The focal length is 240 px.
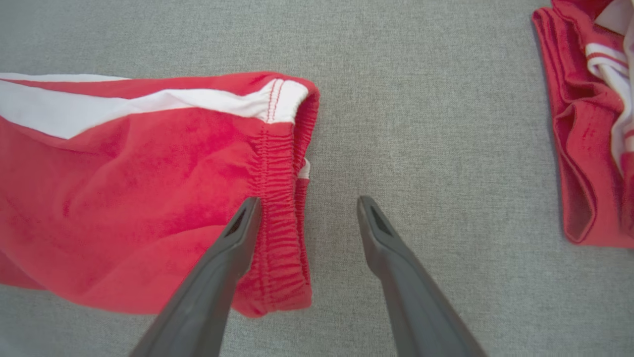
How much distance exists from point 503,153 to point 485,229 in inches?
1.78

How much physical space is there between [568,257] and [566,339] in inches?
1.70

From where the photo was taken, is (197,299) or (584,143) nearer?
(197,299)

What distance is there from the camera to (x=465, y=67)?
15.3cm

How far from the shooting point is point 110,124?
0.148m

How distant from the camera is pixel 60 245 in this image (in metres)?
0.146

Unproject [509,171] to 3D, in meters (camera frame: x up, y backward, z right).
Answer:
(0.003, -0.136, 0.110)

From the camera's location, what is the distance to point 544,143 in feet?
0.448

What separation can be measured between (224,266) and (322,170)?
88 millimetres

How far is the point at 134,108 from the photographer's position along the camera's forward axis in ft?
0.479

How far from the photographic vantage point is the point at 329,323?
13.5 cm

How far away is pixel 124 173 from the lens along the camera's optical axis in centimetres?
14.1

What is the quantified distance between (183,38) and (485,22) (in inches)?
8.69

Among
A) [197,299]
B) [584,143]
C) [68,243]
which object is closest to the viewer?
[197,299]

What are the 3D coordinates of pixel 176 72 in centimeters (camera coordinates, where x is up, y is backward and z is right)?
(7.7, -17.7, -10.3)

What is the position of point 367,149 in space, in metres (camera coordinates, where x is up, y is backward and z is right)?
(0.017, -0.147, 0.031)

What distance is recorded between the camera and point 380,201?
0.461ft

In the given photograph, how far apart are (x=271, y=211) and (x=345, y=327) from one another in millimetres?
81

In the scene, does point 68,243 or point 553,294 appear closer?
point 553,294

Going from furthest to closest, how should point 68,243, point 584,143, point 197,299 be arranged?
point 68,243
point 584,143
point 197,299

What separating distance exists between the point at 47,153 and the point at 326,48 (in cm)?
20.8

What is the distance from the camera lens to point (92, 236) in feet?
0.468
